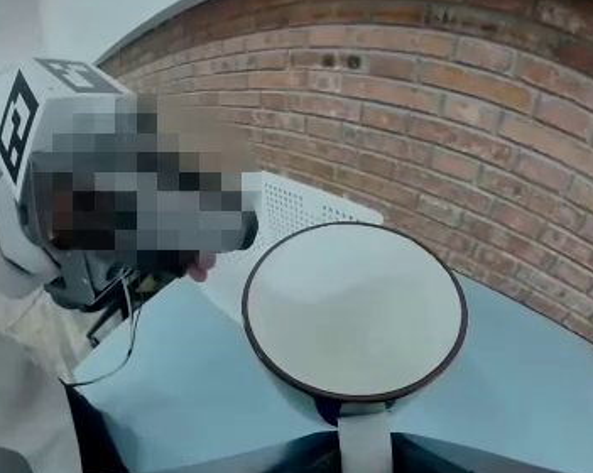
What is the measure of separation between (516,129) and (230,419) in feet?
2.470

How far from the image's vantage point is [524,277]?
0.454 metres

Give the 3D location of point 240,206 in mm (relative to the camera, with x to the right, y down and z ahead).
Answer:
(-30, -16, 148)

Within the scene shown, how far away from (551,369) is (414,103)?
0.678m

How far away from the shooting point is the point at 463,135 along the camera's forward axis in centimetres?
46.4

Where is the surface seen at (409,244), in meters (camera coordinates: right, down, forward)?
(0.049, 0.002, 0.105)

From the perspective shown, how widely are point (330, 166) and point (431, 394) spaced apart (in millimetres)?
651

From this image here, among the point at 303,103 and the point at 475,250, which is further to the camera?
the point at 303,103

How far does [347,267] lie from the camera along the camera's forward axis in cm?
10.4

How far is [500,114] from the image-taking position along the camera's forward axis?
0.392 meters

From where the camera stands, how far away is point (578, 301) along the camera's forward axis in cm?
35.6

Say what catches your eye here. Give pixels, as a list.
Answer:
- cup (355, 316)

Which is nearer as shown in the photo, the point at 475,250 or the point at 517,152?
the point at 517,152

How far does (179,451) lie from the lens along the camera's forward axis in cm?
33.8

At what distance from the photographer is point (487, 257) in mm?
516

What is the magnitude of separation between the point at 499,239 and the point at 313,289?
23.41 inches

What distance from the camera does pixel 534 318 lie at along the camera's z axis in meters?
0.437

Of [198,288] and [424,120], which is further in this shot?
[198,288]
